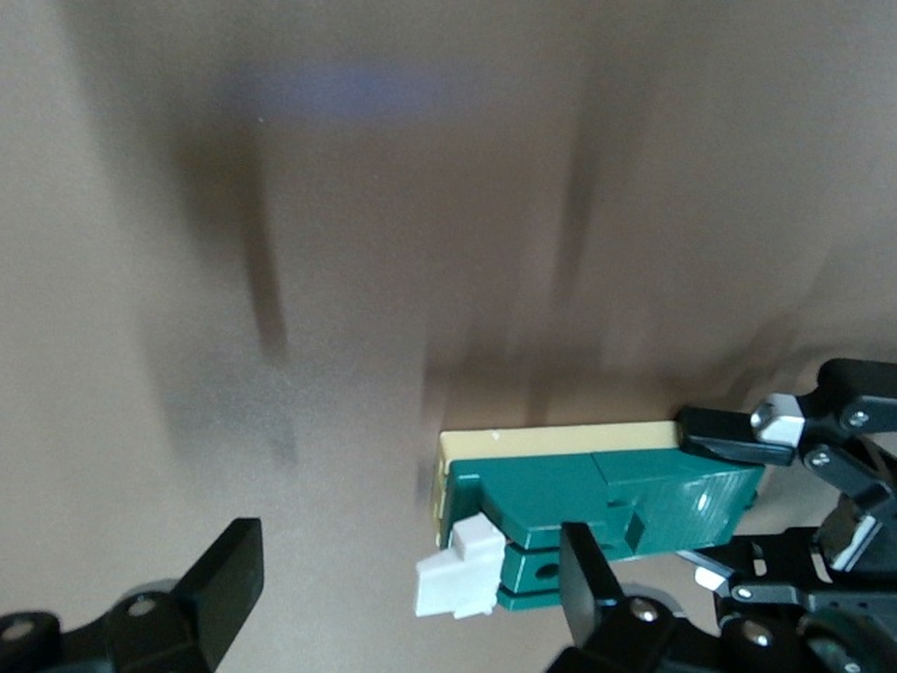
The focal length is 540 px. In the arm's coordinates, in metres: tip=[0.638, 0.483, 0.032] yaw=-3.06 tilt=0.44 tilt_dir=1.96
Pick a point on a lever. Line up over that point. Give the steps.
Lever: pixel (460, 568)
Going straight down, the gripper lands at: (405, 451)
Error right in the image ≈ 0.012 m
Error up in the image ≈ -0.009 m
Image right, in the arm's axes = (cos(yaw), sin(yaw)) = (cos(-3.06), sin(-3.06)) = (-0.997, -0.082)
Image up, in the arm's axes = (-sin(yaw), cos(yaw)) = (0.082, -0.997)
Move = error right × image right + error up × image up = 0.012 × (-0.997, -0.082) + (-0.009) × (0.082, -0.997) = (-0.013, 0.008) m
New position = tip + move = (0.638, 0.483) + (-0.013, 0.008) = (0.625, 0.491) m
Length of the move = √((-0.013)² + 0.008²) = 0.015 m
Lined up to begin with (within 0.02 m)? 0.015 < 0.02, so yes
